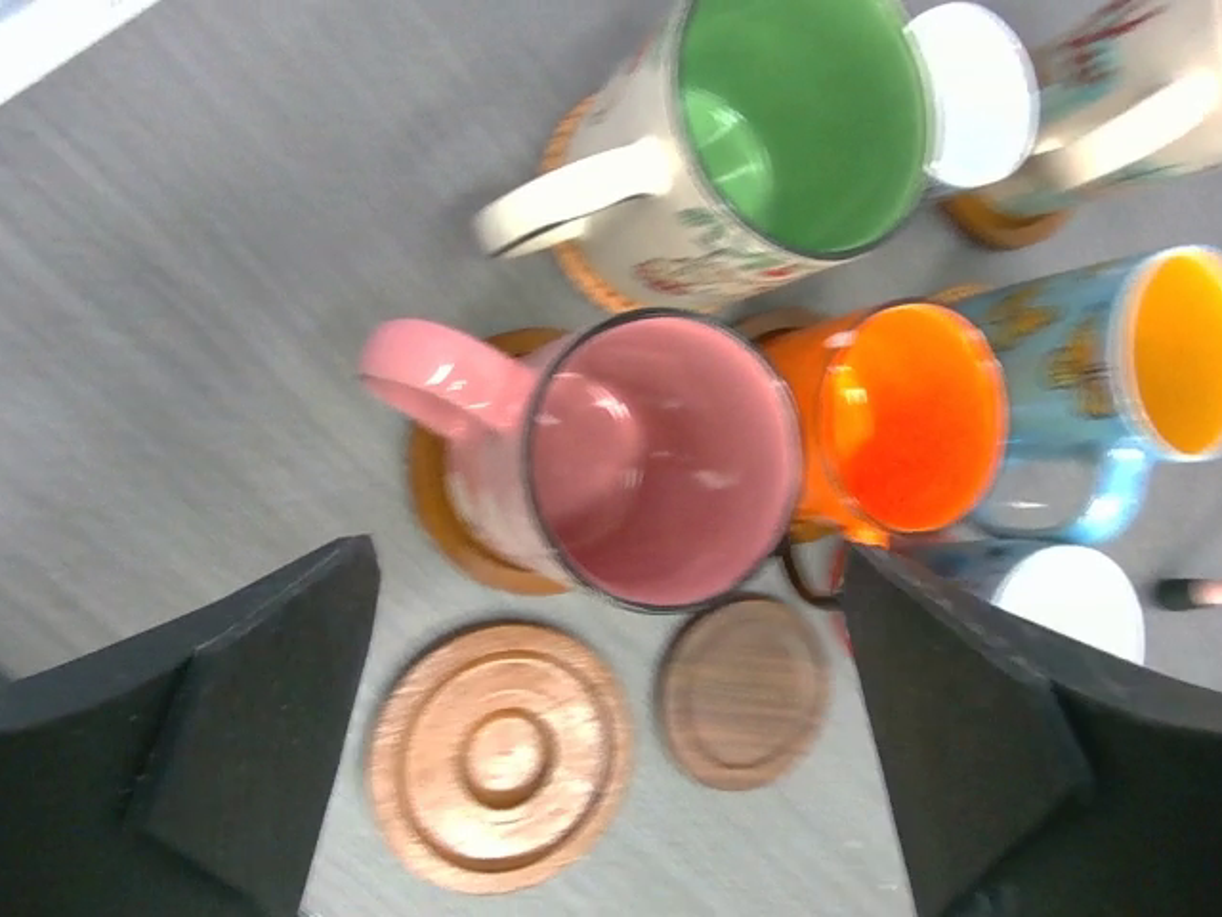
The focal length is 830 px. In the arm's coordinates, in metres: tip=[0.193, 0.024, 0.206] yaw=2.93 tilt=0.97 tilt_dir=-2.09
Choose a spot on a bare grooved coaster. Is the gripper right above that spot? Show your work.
Bare grooved coaster: pixel (501, 746)
Going straight down, the gripper lands at: (419, 522)
Gap right in the picture: about 0.033 m
Gap up in the picture: about -0.092 m
Picture right, in the arm's axes = (cos(yaw), sin(yaw)) = (cos(2.93), sin(2.93)) = (-0.978, 0.210)
Picture up, in the arm's axes = (-sin(yaw), cos(yaw)) = (-0.210, -0.978)
Move = gap right * picture right + gap up * picture up = 0.033 * (-0.978, 0.210) + (-0.092) * (-0.210, -0.978) = (-0.013, 0.097) m
New position = tip + move = (0.193, 0.024) + (-0.013, 0.097) = (0.180, 0.121) m
Distance to move = sqrt((-0.013)^2 + 0.097^2) = 0.098 m
Lined up (within 0.02 m)? 0.098 >= 0.02, so no
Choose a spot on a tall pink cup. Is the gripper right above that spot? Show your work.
Tall pink cup: pixel (625, 449)
Going straight down, the gripper lands at: (419, 522)
Gap right in the picture: about 0.078 m
Gap up in the picture: about 0.028 m
Picture right, in the arm's axes = (cos(yaw), sin(yaw)) = (cos(2.93), sin(2.93)) = (-0.978, 0.210)
Picture up, in the arm's axes = (-sin(yaw), cos(yaw)) = (-0.210, -0.978)
Move = gap right * picture right + gap up * picture up = 0.078 * (-0.978, 0.210) + 0.028 * (-0.210, -0.978) = (-0.082, -0.011) m
New position = tip + move = (0.193, 0.024) + (-0.082, -0.011) = (0.111, 0.013) m
Distance to move = sqrt((-0.082)^2 + (-0.011)^2) = 0.083 m
Lined up (within 0.02 m)? 0.083 >= 0.02, so no
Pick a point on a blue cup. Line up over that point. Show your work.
Blue cup: pixel (1159, 377)
Going straight down, the gripper lands at: (419, 522)
Gap right in the picture: about 0.298 m
Gap up in the picture: about 0.060 m
Picture right, in the arm's axes = (cos(yaw), sin(yaw)) = (cos(2.93), sin(2.93)) = (-0.978, 0.210)
Picture up, in the arm's axes = (-sin(yaw), cos(yaw)) = (-0.210, -0.978)
Move = gap right * picture right + gap up * picture up = 0.298 * (-0.978, 0.210) + 0.060 * (-0.210, -0.978) = (-0.304, 0.004) m
New position = tip + move = (0.193, 0.024) + (-0.304, 0.004) = (-0.111, 0.028) m
Distance to move = sqrt((-0.304)^2 + 0.004^2) = 0.304 m
Lined up to begin with (within 0.02 m)? 0.304 >= 0.02, so no
